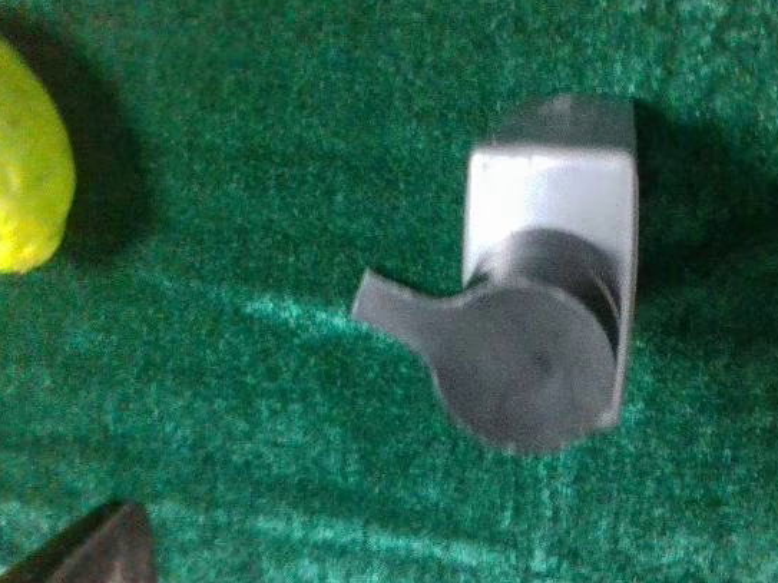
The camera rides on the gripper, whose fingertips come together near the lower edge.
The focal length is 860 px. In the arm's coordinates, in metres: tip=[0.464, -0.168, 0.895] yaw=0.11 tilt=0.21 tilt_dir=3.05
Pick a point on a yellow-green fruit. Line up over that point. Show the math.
Yellow-green fruit: pixel (33, 145)
Spot straight below the gripper: (518, 447)
Error right in the image ~ -0.163 m
Error up in the image ~ 0.035 m
Image right, in the arm's axes = (cos(yaw), sin(yaw)) = (cos(0.11), sin(0.11)) = (0.994, 0.110)
Image up, in the arm's axes = (-sin(yaw), cos(yaw)) = (-0.110, 0.994)
Move = error right * image right + error up * image up = -0.163 * (0.994, 0.110) + 0.035 * (-0.110, 0.994) = (-0.166, 0.017) m
Target = tip + move = (0.464, -0.168) + (-0.166, 0.017) = (0.298, -0.151) m
Length of the move = sqrt((-0.166)**2 + 0.017**2) = 0.167 m
Lined up to begin with (within 0.02 m)? 0.167 >= 0.02, so no
